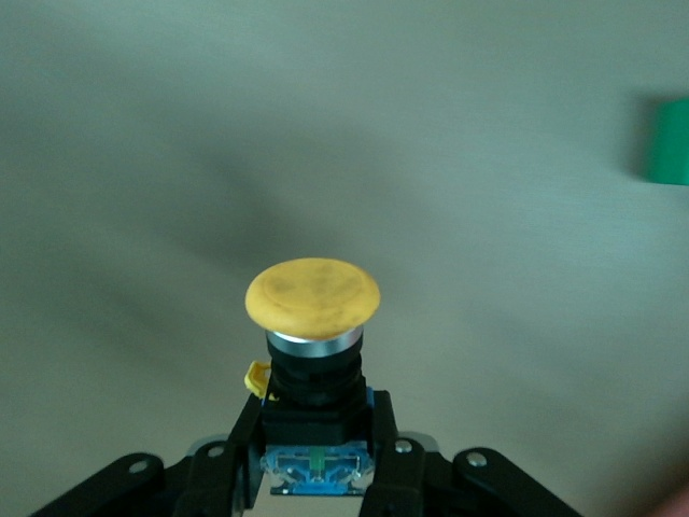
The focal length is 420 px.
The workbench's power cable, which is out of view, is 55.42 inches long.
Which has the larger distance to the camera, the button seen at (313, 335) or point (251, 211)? point (251, 211)
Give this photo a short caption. Yellow push button held by a black gripper
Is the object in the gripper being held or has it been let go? Held between the jaws
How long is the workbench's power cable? The workbench's power cable is 55.42 inches long.
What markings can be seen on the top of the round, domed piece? Faint dark smudges
